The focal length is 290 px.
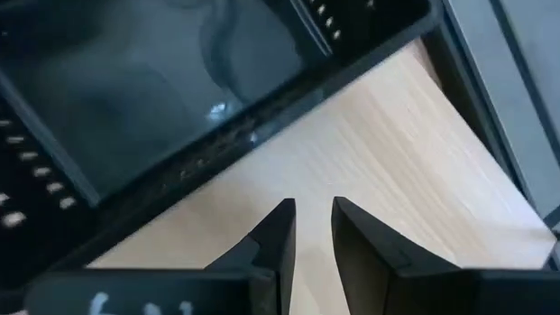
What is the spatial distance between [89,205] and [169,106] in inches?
2.26

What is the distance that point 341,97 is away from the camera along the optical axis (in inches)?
6.59

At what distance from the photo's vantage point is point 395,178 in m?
0.17

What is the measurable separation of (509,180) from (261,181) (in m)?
0.18

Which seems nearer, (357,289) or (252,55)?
(357,289)

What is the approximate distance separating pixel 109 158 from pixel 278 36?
0.11 m

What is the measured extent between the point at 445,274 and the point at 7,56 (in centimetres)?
17.7

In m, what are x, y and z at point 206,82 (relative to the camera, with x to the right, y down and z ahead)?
(-0.037, -0.038, 0.149)

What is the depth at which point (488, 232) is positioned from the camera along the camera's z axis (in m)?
0.19

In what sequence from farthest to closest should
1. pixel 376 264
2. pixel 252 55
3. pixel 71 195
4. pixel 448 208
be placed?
pixel 448 208 → pixel 252 55 → pixel 71 195 → pixel 376 264

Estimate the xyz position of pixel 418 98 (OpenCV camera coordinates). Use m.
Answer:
(0.088, -0.037, 0.182)

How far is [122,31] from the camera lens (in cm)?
14.0

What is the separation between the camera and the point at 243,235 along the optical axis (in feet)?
0.48

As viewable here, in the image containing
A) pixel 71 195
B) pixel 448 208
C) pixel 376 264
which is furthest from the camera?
pixel 448 208

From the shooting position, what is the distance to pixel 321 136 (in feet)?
0.53

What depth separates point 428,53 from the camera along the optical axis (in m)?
0.24

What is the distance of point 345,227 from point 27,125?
14.1 centimetres

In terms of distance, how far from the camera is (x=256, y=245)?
0.223 ft

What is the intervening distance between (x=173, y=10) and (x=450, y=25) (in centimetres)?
20.7

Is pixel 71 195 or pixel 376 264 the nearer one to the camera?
pixel 376 264

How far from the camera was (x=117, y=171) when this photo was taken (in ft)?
0.45

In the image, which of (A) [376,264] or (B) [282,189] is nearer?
(A) [376,264]

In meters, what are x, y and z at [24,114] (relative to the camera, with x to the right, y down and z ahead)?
(-0.112, -0.019, 0.128)
